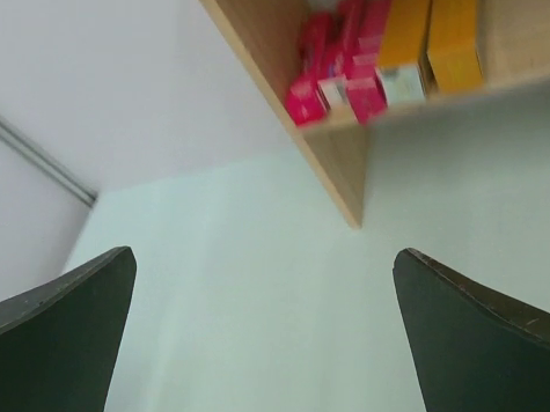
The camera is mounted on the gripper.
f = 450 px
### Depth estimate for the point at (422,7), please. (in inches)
The camera is separated from the point at (422,7) by 17.4 inches.

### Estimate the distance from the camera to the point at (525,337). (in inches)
From the lens, the point at (525,337) is about 3.1 inches away.

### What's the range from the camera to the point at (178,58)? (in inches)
The point at (178,58) appears at a camera distance of 28.0 inches.

